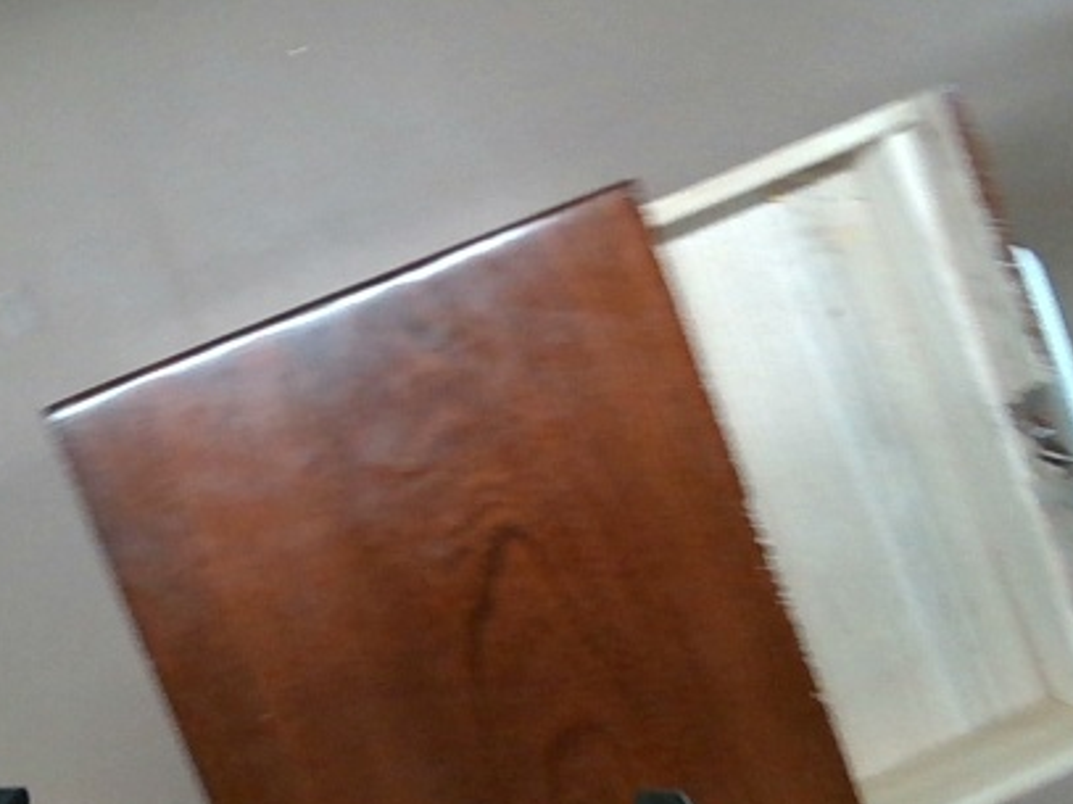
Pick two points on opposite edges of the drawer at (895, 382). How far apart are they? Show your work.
Actual span ≈ 32.5 cm
Edges: (806, 140), (1042, 783)
Span in the image = sqrt((1042 - 806)^2 + (783 - 140)^2) = 685 px
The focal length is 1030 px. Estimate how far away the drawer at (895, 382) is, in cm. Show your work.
Distance from the camera = focal length * actual span / span in the image = 1030 * 32.5 / 685 = 48.9 cm
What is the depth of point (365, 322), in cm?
41.1
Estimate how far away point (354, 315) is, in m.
0.411
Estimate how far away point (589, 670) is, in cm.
42.2
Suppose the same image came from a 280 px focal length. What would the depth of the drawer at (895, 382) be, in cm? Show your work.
Distance from the camera = focal length * actual span / span in the image = 280 * 32.5 / 685 = 13.3 cm
